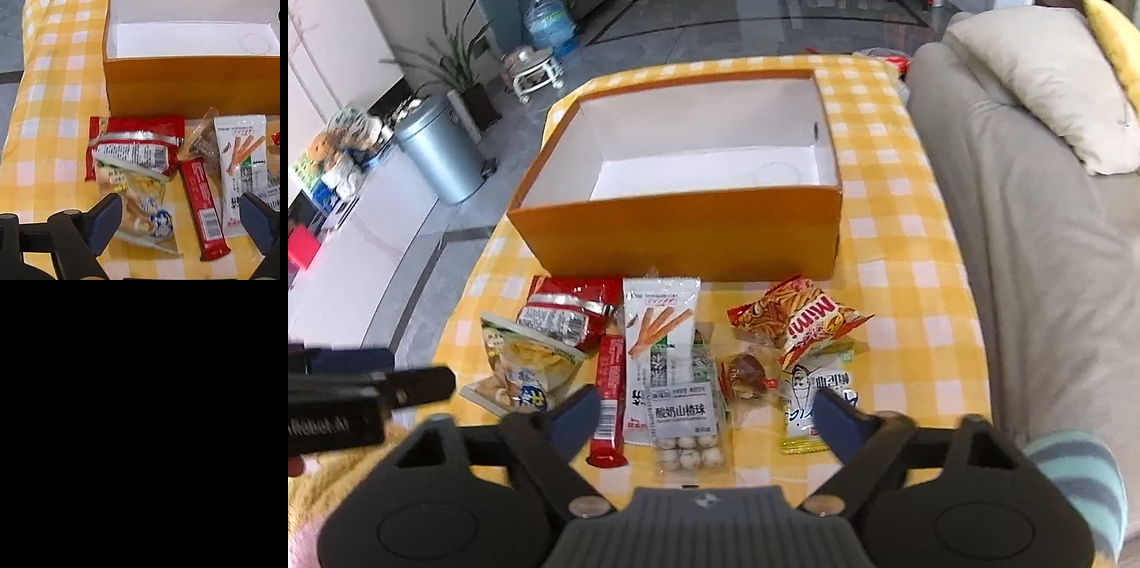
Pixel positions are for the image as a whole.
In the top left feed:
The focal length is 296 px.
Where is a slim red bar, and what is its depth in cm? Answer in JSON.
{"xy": [204, 212], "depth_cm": 31.6}
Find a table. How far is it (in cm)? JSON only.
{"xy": [52, 86], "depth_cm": 40.8}
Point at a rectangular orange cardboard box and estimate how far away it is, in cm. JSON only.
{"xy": [219, 86], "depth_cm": 34.4}
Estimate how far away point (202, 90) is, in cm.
34.6
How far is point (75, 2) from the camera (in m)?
0.53
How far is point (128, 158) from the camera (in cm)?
33.4
